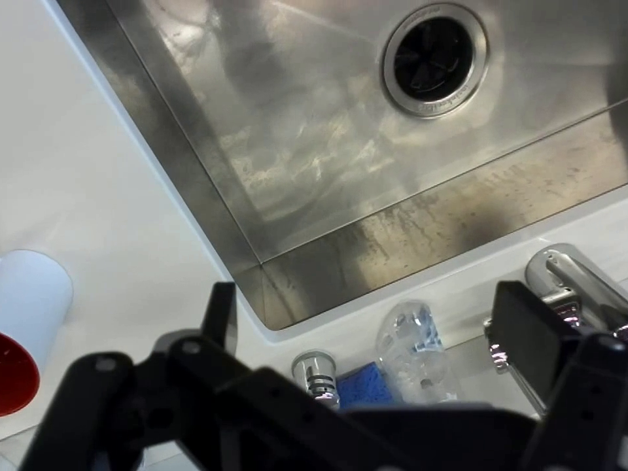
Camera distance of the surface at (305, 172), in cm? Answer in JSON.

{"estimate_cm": 57.3}

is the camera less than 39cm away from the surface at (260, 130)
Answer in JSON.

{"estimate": false}

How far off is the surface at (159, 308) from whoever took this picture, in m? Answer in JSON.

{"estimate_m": 0.429}

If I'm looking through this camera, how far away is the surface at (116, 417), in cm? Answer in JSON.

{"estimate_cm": 9.2}

